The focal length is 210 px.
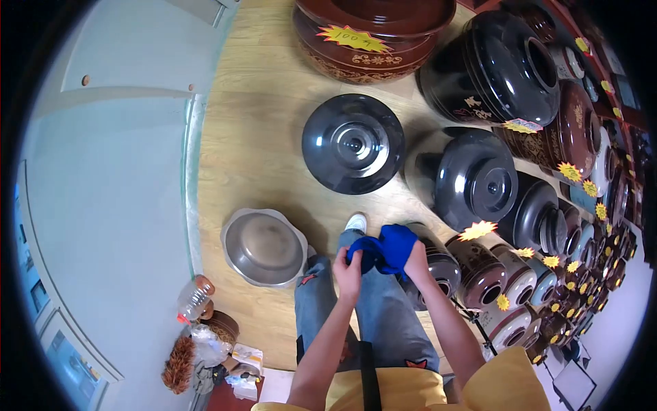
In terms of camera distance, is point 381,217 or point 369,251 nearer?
point 369,251

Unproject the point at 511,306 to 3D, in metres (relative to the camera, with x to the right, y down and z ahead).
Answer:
(0.898, 0.464, 0.736)

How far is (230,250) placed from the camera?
90.8 cm

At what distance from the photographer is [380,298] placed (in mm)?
555

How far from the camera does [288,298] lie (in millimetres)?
1024

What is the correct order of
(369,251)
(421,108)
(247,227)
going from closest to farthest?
1. (369,251)
2. (421,108)
3. (247,227)

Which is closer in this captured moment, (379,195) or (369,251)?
(369,251)

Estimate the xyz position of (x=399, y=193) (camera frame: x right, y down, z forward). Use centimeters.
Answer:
(26.9, -10.0, 89.3)

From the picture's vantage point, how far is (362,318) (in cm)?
53.6

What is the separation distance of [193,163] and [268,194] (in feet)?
1.33

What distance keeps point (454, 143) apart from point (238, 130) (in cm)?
83.0

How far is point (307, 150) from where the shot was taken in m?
0.55

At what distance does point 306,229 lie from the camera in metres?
0.97

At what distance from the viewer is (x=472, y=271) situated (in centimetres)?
75.3

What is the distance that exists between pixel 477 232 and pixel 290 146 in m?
0.79

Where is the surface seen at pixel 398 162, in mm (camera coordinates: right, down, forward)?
(181, -161, 595)

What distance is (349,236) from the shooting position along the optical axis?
0.88 meters

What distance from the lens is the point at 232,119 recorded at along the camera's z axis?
2.524 ft

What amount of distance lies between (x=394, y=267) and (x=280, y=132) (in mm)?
709

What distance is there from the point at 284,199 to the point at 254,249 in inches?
11.13

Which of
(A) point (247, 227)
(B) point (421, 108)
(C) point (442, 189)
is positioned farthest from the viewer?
(A) point (247, 227)

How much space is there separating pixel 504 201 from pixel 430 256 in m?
0.34

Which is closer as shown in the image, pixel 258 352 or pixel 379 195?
pixel 379 195
